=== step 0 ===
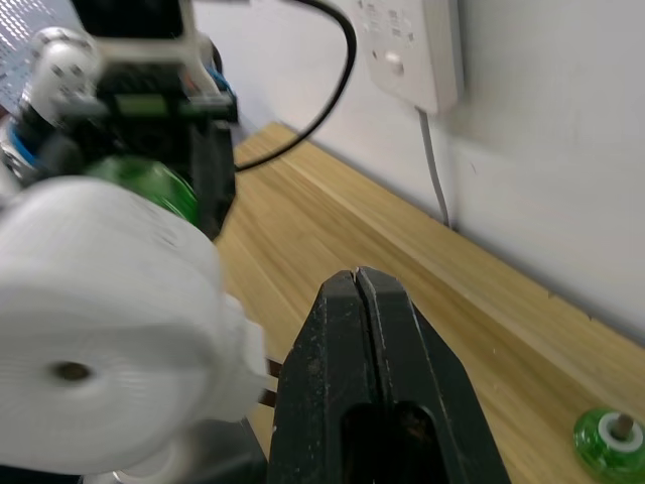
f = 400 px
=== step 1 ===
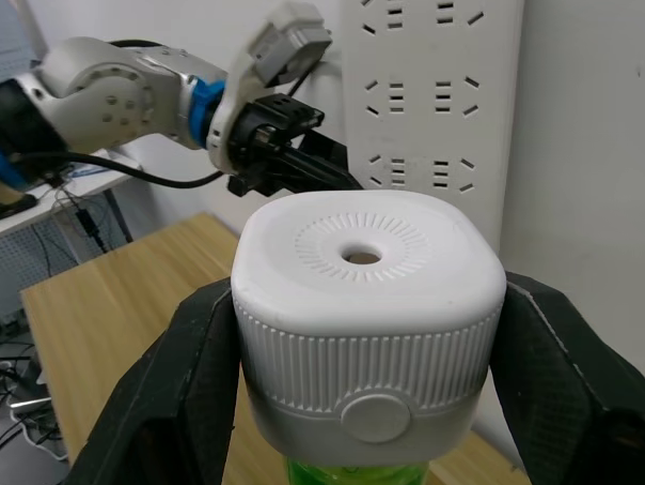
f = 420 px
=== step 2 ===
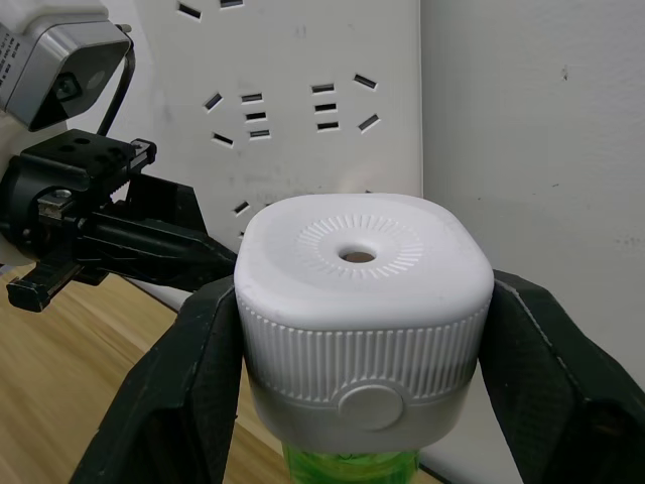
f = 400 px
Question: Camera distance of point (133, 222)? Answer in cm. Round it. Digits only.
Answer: 15

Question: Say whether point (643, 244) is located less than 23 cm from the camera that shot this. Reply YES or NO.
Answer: YES

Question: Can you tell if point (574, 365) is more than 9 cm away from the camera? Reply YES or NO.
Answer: NO

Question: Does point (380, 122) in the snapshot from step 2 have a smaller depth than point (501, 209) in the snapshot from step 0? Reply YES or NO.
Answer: YES

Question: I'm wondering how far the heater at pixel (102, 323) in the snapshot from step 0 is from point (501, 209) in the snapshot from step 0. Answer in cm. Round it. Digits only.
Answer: 36

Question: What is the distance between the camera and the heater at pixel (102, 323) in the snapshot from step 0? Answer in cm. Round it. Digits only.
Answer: 7

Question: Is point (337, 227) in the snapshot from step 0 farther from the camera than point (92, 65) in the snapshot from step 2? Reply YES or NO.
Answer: YES

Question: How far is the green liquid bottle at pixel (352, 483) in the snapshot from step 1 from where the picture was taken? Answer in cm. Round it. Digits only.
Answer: 9

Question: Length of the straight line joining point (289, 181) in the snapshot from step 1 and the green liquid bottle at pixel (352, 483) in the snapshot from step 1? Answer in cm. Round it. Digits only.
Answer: 20

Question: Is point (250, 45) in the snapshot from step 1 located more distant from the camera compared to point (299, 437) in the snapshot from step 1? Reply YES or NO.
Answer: YES

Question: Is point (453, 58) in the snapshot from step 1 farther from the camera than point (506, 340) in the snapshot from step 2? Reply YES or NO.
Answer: YES

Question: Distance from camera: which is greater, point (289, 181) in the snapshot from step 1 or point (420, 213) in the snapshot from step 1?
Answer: point (289, 181) in the snapshot from step 1

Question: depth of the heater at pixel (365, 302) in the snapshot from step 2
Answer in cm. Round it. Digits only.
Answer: 7

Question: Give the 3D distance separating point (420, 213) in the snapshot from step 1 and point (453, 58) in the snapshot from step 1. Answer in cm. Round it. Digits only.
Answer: 14

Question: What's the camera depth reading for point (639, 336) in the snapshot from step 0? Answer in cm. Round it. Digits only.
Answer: 31

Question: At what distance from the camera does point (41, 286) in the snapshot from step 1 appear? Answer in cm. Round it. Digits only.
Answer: 60

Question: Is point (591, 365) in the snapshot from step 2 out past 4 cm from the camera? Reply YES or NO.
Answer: YES

